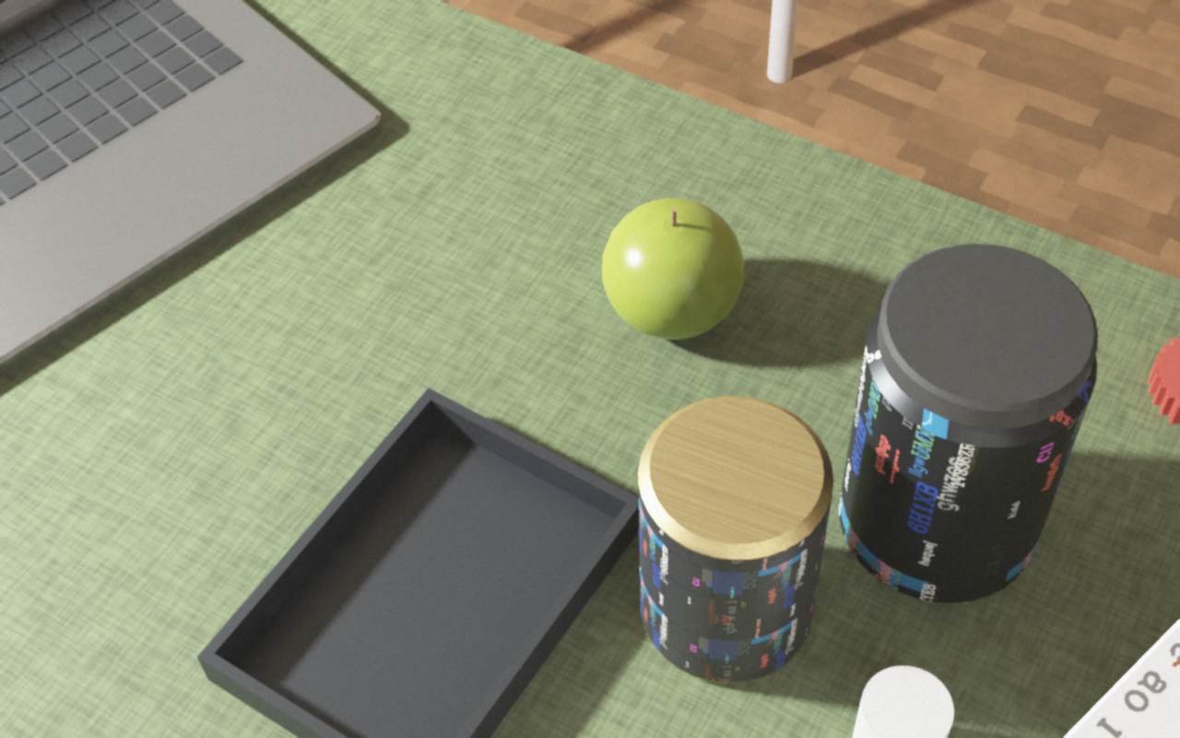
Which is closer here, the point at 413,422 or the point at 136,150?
the point at 413,422

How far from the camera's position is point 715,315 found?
2.505 ft

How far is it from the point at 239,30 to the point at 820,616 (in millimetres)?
476

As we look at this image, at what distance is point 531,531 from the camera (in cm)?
72.8

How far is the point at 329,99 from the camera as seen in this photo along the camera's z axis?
88.6cm

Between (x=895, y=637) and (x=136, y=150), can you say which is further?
(x=136, y=150)

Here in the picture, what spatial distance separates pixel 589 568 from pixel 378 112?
0.313 meters

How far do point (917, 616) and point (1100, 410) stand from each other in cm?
14.4

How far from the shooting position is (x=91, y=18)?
93.1 centimetres

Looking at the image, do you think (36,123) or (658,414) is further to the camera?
(36,123)

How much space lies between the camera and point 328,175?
0.868m

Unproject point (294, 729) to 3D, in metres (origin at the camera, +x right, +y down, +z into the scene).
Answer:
(-0.121, 0.148, 0.669)

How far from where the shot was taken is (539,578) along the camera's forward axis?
71.3 cm

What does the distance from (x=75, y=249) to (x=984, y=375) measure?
0.470m

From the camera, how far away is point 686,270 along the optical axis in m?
0.747

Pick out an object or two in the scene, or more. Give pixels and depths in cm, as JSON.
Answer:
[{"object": "tray", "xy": [425, 585], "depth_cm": 71.3}]

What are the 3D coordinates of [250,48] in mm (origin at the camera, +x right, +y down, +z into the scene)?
(-190, -180, 913)

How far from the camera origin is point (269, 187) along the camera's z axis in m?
0.848
